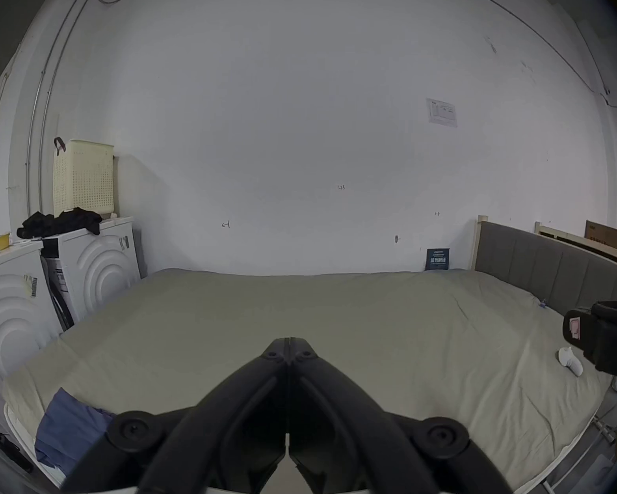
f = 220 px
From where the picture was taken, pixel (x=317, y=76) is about 103 cm away.
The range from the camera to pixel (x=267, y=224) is 120 cm.
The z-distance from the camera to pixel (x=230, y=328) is 66 cm.
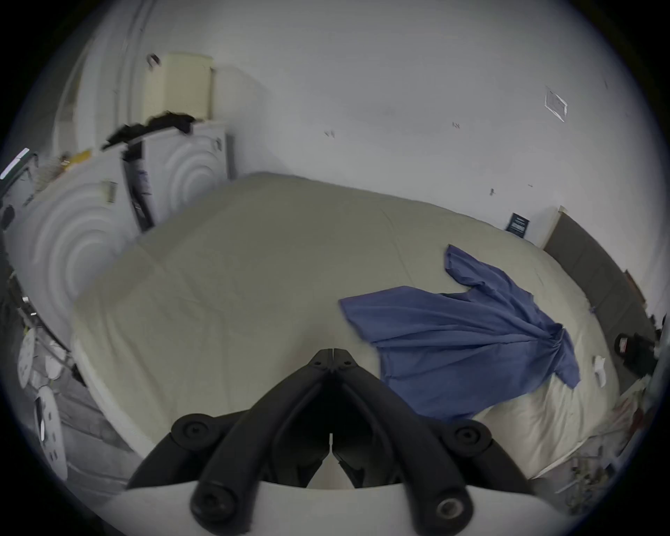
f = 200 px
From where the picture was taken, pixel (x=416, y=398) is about 24 cm away.
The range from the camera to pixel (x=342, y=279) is 42 cm.
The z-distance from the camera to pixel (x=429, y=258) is 52 cm.
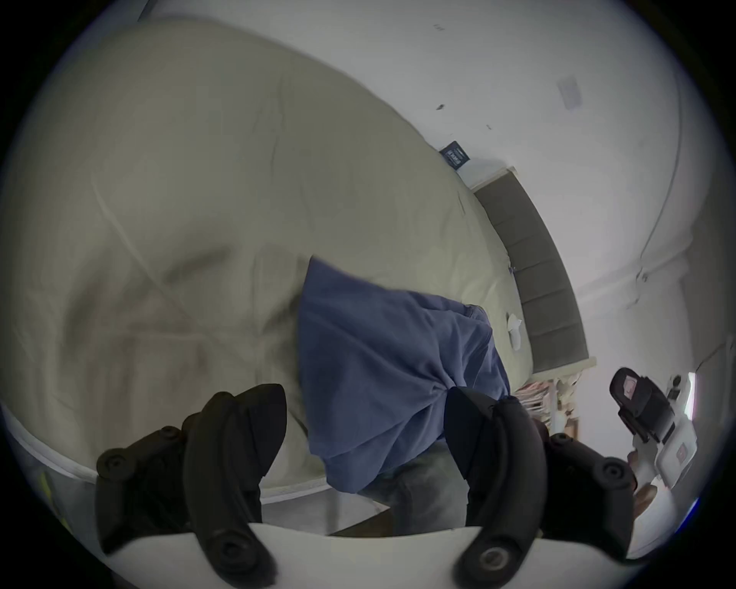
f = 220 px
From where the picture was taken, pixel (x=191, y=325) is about 10 cm away.
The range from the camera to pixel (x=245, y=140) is 17 cm.
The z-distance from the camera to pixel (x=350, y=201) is 25 cm.
